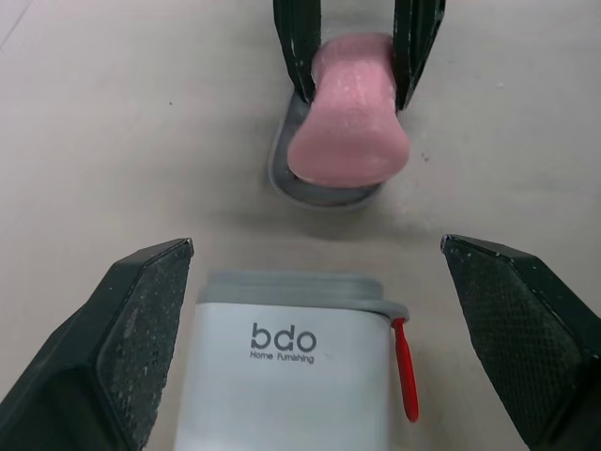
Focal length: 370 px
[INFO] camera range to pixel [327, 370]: 105 mm
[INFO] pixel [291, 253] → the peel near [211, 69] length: not in view
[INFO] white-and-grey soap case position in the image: [292, 357]
